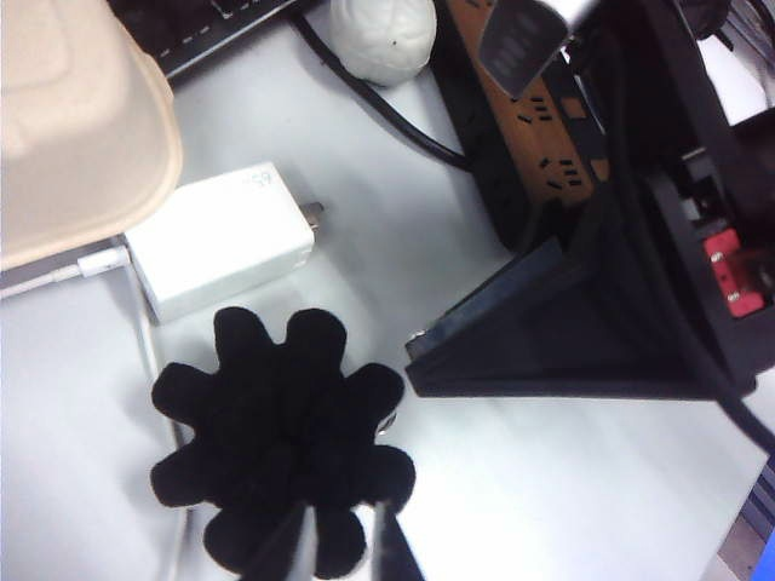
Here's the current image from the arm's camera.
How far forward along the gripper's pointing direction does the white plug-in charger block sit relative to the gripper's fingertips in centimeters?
13.8 centimetres
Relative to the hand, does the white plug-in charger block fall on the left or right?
left
